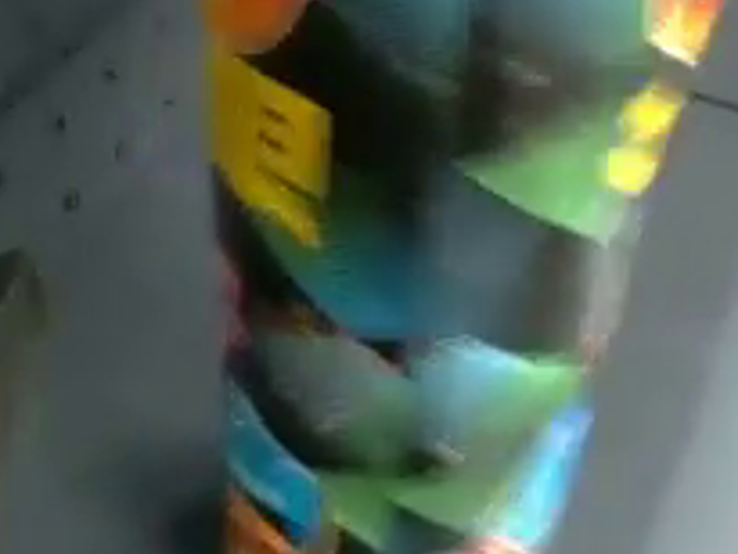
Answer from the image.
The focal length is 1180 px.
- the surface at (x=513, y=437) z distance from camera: 17.8 centimeters
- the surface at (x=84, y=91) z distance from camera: 31.3 centimeters
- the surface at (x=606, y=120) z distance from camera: 14.3 centimeters
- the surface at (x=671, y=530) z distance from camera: 25.8 centimeters
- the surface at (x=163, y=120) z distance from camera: 35.3 centimeters
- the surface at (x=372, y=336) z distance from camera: 16.1 centimeters
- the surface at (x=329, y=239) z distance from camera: 15.3 centimeters
